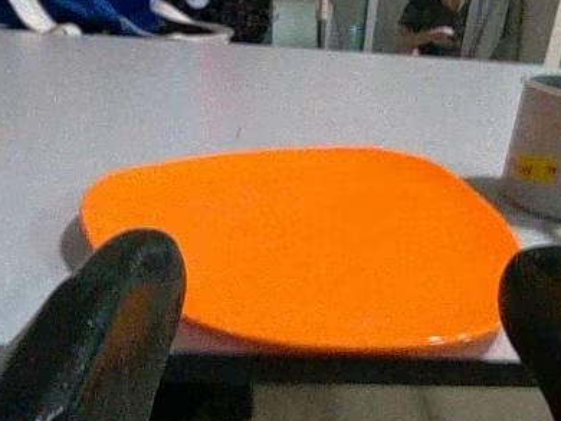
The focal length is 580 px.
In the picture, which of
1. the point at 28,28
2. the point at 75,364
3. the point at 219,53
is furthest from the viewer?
the point at 28,28

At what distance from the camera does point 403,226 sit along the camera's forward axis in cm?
32.5

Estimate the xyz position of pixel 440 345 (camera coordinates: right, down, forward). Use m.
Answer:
(0.062, 0.052, 0.223)

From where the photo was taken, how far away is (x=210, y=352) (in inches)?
8.82

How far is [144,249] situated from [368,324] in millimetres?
167

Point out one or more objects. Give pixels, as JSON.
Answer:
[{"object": "seated person", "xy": [433, 16]}]

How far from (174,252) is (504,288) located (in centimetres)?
5.7

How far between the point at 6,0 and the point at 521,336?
984mm

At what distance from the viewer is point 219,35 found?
3.038 feet

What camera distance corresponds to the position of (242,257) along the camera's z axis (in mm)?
285

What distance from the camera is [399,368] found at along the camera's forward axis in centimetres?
22.3

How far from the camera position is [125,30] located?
3.145 feet

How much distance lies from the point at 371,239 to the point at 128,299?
25.0cm

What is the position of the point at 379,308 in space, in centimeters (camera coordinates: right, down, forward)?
(4.3, 4.2, 25.1)

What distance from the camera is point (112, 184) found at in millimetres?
332

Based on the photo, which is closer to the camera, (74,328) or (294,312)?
(74,328)

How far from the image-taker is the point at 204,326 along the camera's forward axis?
23.4 centimetres

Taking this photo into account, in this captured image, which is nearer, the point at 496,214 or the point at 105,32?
the point at 496,214
